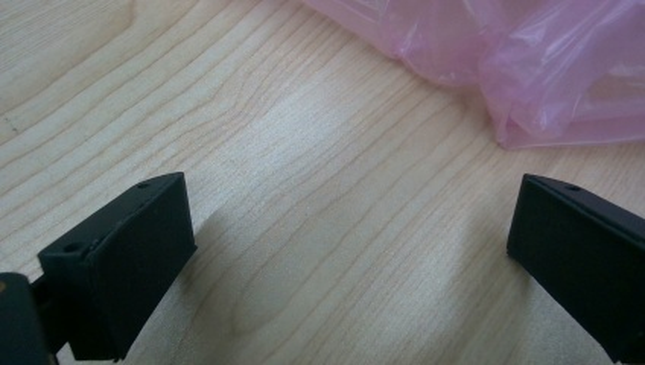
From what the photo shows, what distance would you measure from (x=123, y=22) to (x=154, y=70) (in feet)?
0.105

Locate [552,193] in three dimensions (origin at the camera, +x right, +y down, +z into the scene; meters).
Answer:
(0.051, 0.002, 0.073)

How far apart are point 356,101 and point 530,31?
55 mm

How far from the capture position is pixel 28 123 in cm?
11.4

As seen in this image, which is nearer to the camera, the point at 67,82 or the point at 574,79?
the point at 574,79

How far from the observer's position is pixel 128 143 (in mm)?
111

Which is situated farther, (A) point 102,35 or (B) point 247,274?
(A) point 102,35

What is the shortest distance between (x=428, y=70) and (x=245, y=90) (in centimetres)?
6.7

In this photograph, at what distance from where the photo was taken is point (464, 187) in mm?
105

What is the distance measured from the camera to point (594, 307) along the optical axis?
0.066 metres

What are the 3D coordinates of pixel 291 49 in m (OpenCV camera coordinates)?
(-0.012, -0.052, 0.129)

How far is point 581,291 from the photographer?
0.223ft

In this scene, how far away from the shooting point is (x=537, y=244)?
78mm

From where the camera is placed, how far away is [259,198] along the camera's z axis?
10.3 cm

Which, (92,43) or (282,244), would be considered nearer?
(282,244)

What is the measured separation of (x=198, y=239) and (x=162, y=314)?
2.2 cm

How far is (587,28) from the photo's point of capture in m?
0.080
